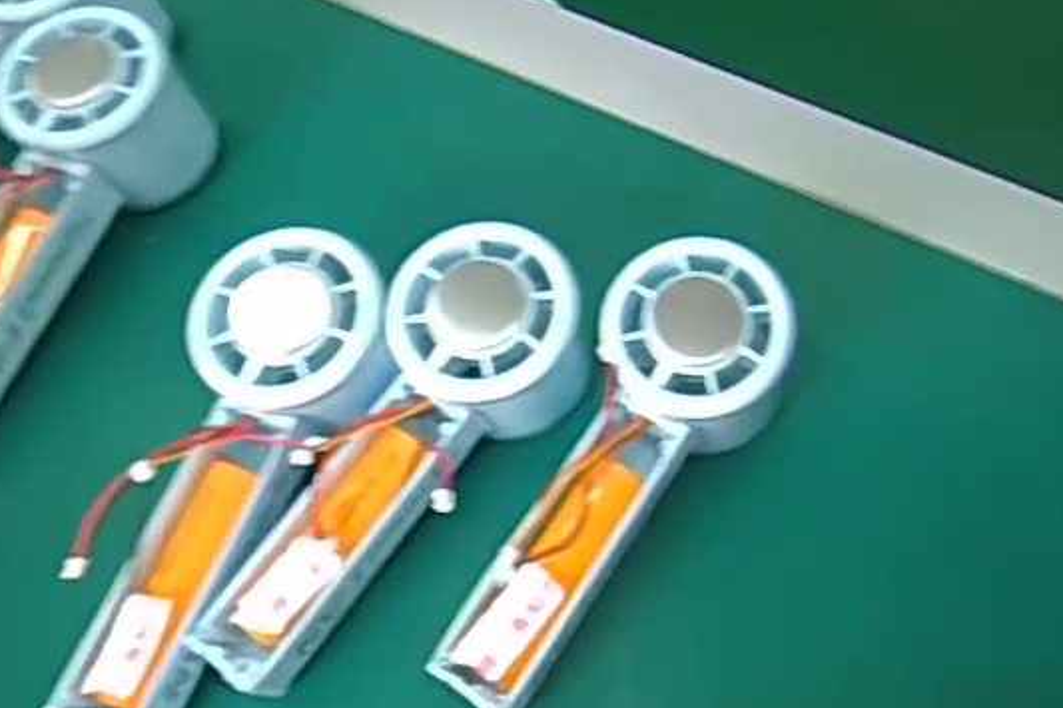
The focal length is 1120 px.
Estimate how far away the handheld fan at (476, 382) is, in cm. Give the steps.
Opposite edges: (542, 235), (281, 697)
True size ≈ 16.7 cm
Size in pixels = √((542 - 281)² + (697 - 235)²) = 531 px
Depth = focal length × true size / size in pixels = 1120 × 16.7 / 531 = 35.2 cm
